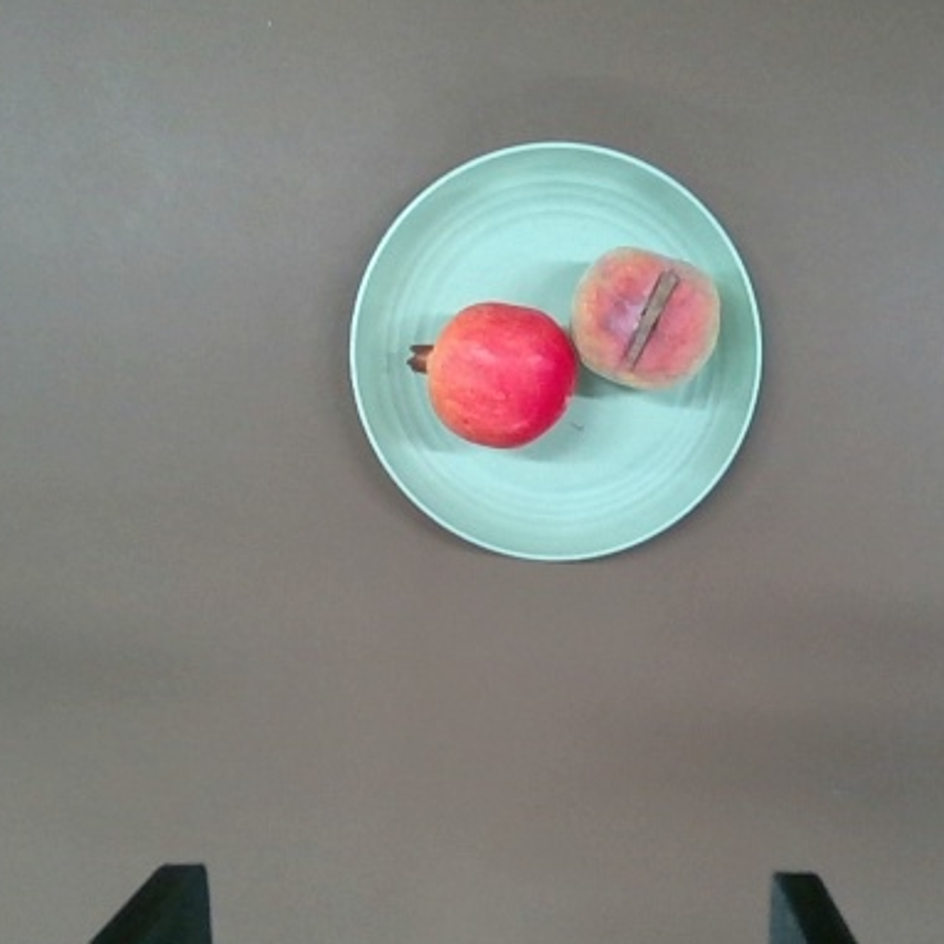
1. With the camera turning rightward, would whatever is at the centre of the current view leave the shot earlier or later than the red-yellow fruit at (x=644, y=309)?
earlier
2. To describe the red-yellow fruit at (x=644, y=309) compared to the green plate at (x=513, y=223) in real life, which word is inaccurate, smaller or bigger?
bigger
